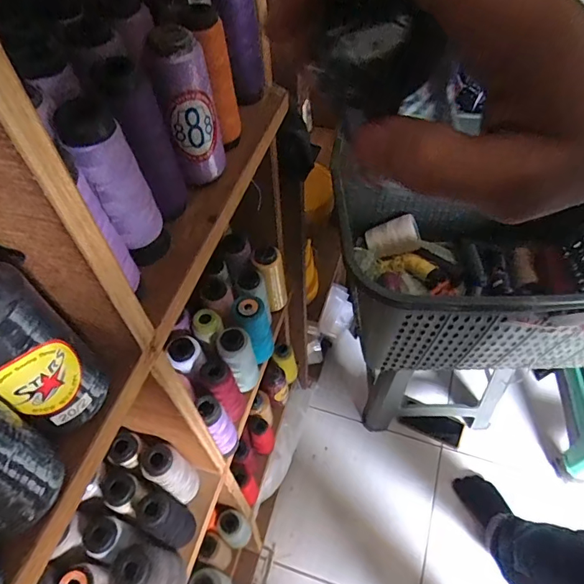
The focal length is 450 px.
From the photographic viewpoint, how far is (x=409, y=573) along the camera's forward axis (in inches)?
41.55

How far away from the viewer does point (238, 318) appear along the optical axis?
0.57 metres

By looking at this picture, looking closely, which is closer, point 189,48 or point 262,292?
point 189,48

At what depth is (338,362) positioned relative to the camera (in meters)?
1.27

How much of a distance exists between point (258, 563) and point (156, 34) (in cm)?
110.8

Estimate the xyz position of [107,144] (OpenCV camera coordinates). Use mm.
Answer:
(-108, -87, 268)

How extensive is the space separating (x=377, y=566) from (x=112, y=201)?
43.42 inches

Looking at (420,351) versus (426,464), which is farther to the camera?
(426,464)

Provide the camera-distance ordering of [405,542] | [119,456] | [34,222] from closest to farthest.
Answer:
[34,222] → [119,456] → [405,542]

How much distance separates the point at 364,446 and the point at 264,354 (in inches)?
28.01

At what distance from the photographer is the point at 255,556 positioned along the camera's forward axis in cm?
105.8

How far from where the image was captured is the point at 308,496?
1.14 meters

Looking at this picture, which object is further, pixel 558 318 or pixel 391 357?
pixel 391 357

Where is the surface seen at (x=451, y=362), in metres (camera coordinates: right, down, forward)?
(0.274, 0.123, 0.765)

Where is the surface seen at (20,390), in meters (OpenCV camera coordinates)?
(-0.132, 0.048, 0.219)

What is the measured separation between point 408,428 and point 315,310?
423mm

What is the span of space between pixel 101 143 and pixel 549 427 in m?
1.34

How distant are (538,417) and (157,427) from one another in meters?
1.13

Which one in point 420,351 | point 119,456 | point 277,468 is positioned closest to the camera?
point 119,456

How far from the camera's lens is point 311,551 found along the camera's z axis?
1074 mm

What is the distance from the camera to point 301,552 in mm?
1071

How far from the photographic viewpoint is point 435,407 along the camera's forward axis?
3.874ft

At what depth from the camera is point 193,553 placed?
50.6 centimetres
